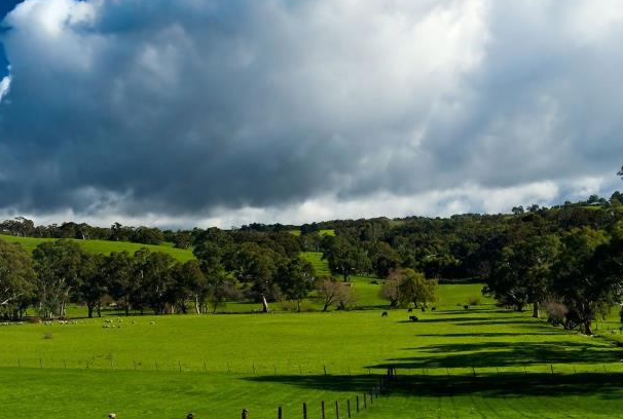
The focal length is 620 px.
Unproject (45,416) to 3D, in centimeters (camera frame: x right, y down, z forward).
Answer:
(-1441, 1125, 3335)

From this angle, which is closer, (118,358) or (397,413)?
(397,413)

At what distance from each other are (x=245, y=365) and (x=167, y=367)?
8155 millimetres

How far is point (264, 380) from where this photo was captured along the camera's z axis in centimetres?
5226

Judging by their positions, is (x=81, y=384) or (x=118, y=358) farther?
(x=118, y=358)

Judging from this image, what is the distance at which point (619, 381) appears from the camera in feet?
160

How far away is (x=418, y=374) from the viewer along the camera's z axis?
2260 inches

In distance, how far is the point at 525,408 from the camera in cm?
3812

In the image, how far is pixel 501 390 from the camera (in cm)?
4702

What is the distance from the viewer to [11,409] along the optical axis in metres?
36.2

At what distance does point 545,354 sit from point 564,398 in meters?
31.1

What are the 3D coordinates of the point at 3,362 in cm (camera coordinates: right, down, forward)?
(-3413, 1696, 6850)

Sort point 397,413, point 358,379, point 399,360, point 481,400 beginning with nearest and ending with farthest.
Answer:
point 397,413, point 481,400, point 358,379, point 399,360

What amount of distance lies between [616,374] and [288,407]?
3230cm

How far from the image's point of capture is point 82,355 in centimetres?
7562

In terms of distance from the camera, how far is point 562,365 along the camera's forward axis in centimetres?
6298

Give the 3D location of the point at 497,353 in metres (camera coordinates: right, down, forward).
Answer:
(22.26, 17.33, 73.11)

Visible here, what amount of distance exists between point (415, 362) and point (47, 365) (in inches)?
1558

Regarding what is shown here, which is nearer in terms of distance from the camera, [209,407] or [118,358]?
[209,407]

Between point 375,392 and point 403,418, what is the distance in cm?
1204

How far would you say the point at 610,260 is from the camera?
68.0m

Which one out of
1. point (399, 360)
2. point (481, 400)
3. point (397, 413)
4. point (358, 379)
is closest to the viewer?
point (397, 413)

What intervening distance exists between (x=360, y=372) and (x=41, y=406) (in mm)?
30935
